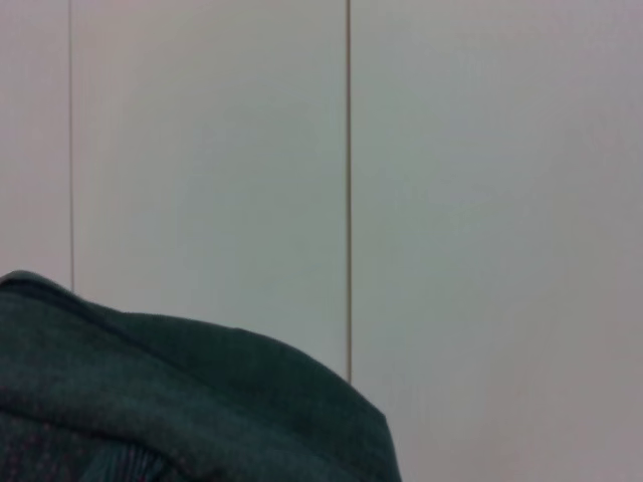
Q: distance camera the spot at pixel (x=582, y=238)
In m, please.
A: Approximately 0.360 m.
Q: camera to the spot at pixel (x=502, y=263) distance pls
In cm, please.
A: The depth is 38.3 cm.
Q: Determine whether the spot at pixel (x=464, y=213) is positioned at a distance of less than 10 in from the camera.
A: No.
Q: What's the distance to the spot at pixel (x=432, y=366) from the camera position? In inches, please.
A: Roughly 16.1 in.
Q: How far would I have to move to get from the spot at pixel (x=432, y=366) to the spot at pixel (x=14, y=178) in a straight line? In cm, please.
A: I'd say 54.0 cm.
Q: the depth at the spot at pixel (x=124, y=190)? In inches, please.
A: The spot at pixel (x=124, y=190) sits about 23.2 in away.
